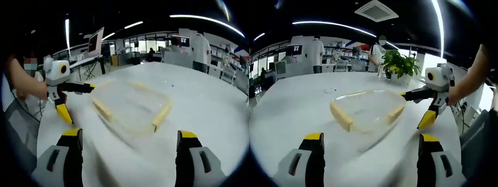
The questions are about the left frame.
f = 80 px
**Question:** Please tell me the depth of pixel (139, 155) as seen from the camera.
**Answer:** about 117 millimeters

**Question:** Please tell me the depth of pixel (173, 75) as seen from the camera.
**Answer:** about 465 millimeters

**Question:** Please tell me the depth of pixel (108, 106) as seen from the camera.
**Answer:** about 256 millimeters

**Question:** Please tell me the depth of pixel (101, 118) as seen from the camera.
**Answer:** about 211 millimeters

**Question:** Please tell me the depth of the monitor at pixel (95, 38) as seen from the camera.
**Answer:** about 567 millimeters

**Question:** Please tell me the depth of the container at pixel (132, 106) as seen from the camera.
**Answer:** about 243 millimeters

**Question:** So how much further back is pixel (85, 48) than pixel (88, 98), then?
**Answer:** about 4196 millimeters

